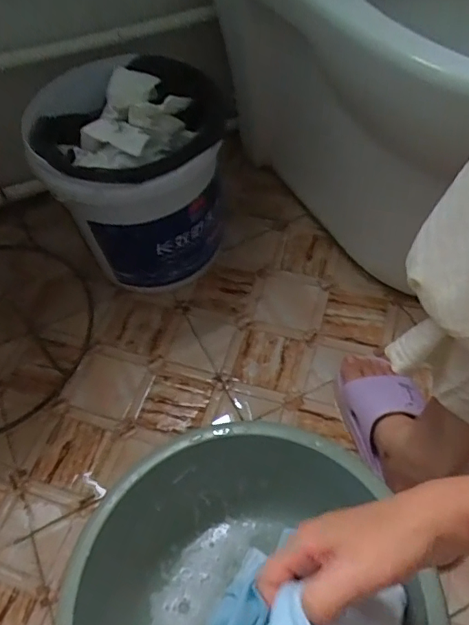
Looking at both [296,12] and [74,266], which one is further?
[74,266]

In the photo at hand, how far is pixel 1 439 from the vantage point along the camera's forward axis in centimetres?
69.3

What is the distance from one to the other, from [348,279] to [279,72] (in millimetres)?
329

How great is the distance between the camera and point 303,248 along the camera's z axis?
0.848m

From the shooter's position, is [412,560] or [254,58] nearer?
[412,560]

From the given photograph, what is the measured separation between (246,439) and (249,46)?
0.598 meters

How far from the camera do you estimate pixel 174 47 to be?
800mm

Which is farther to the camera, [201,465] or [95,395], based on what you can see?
[95,395]

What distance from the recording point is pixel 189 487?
0.588 meters

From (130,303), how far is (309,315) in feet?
0.945

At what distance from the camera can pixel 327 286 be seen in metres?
0.794

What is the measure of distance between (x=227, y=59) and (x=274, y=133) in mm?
145

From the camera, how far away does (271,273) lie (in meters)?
0.825

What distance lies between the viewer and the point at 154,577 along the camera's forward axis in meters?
0.575

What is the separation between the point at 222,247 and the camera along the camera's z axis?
83.6 cm

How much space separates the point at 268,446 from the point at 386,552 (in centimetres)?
25.5

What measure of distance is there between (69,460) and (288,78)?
24.47 inches

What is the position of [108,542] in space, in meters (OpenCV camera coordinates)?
(-0.142, 0.262, 0.565)

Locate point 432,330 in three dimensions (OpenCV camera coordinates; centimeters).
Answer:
(16.8, 1.5, 42.2)

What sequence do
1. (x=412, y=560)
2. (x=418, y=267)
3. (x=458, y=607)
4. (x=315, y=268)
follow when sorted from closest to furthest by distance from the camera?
(x=412, y=560), (x=418, y=267), (x=458, y=607), (x=315, y=268)

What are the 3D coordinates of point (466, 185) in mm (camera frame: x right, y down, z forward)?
(168, -92, 361)

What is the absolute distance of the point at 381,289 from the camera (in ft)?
2.542

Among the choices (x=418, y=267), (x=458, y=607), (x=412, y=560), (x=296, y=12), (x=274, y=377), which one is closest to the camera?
(x=412, y=560)
